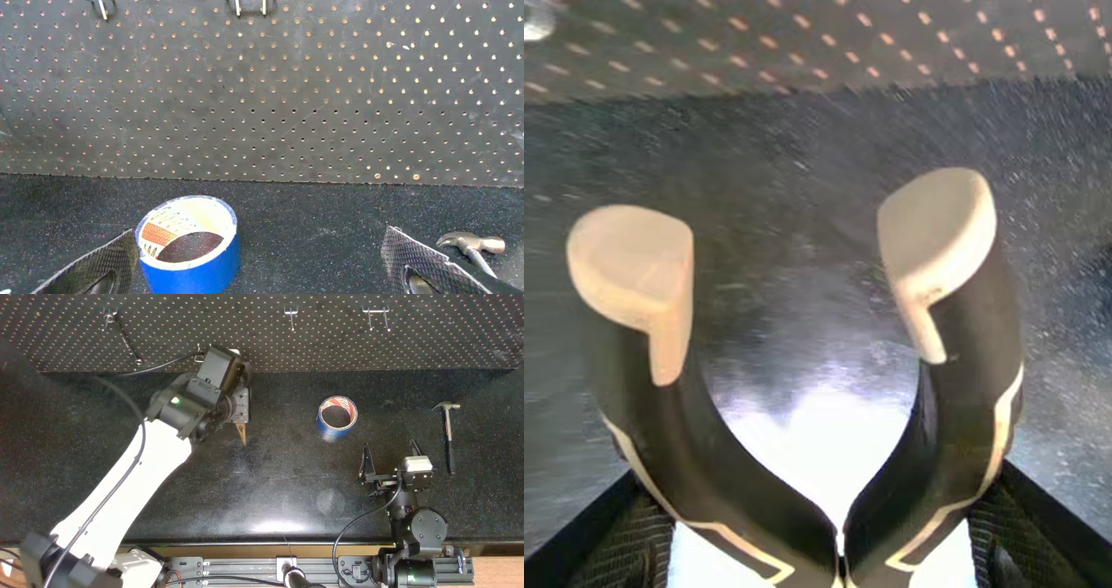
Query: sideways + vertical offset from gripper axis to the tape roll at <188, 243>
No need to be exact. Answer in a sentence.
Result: The horizontal and vertical correction to target the tape roll at <188, 243> is 80 mm left and 153 mm down.
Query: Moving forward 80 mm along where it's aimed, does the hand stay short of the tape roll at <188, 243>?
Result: Yes.
